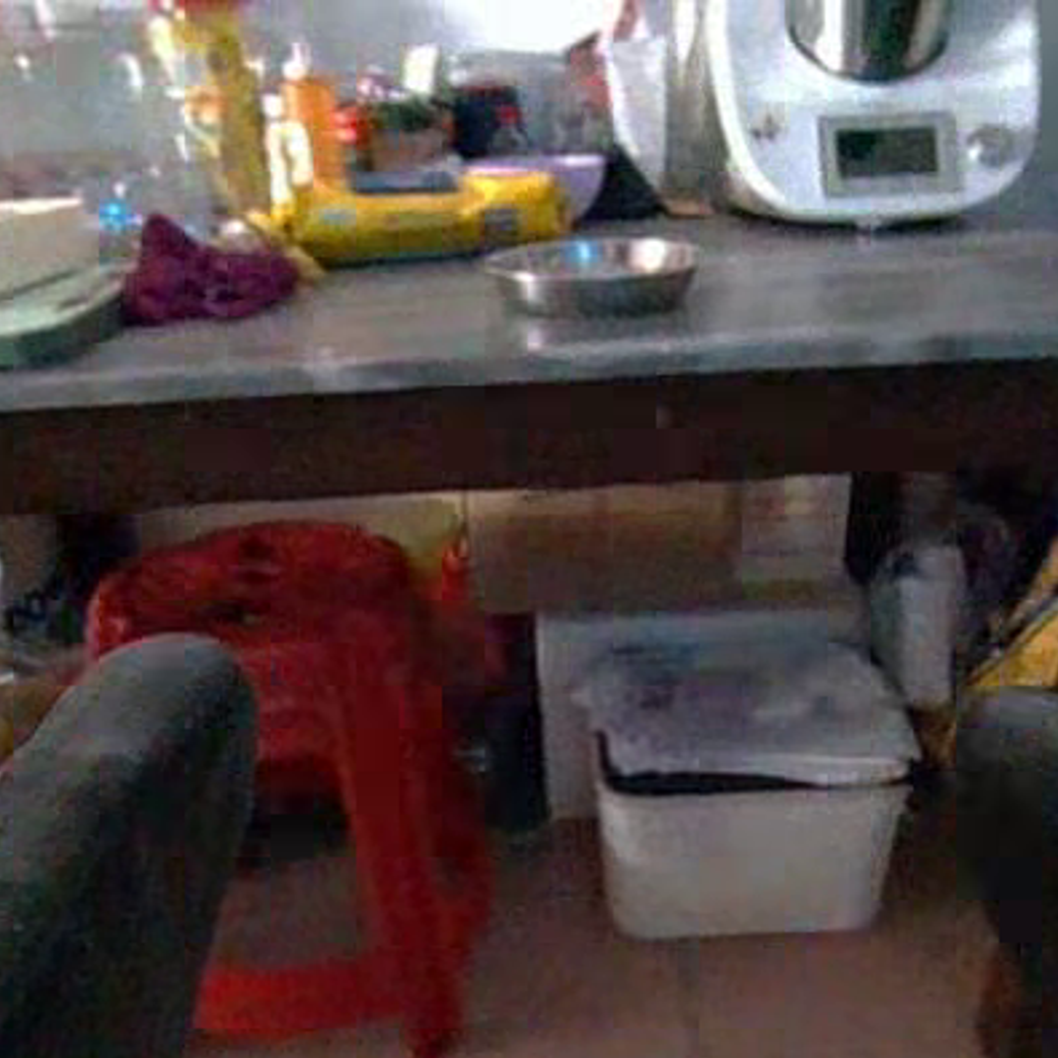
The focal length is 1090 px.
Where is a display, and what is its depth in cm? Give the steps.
Pixel: (890, 154)
Edges: (839, 154), (938, 154)
Span in pixels = 938 − 839 = 99 px
Actual span ≈ 8.6 cm
Distance = focal length × actual span ÷ span in pixels = 1090 × 8.6 ÷ 99 = 94.7 cm
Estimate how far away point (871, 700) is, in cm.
109.4
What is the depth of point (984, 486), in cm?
123.7
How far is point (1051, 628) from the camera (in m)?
1.030
